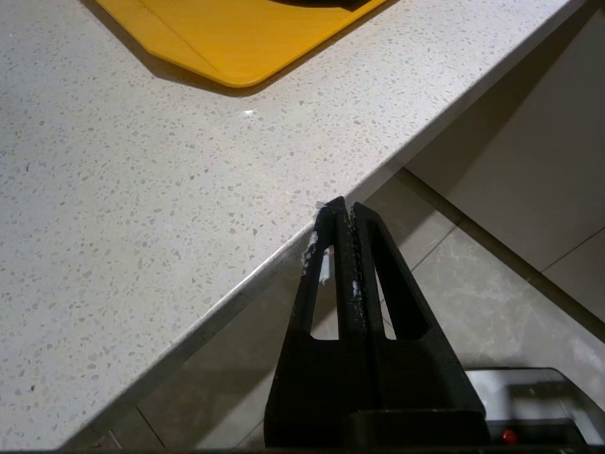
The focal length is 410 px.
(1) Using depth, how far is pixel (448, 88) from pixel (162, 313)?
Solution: 271 millimeters.
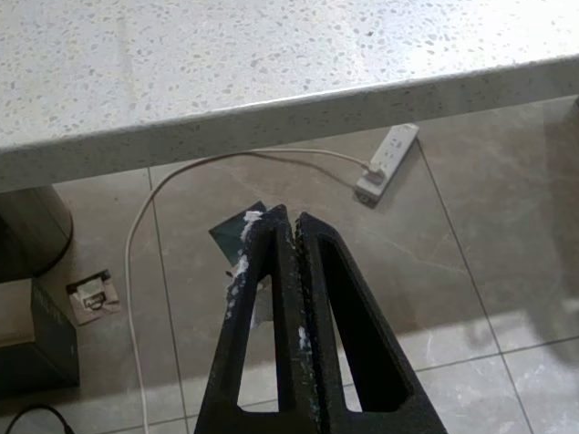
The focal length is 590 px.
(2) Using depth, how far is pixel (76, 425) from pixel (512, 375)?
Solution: 810 millimeters.
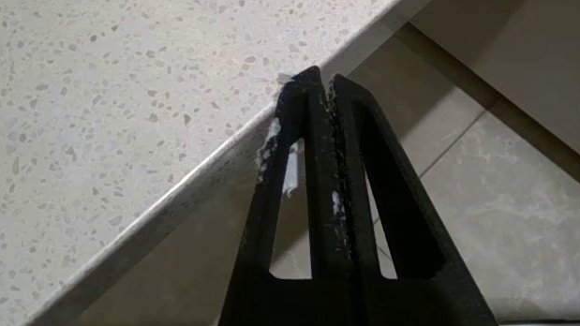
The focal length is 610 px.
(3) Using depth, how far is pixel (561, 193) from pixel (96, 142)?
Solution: 1078 millimeters.
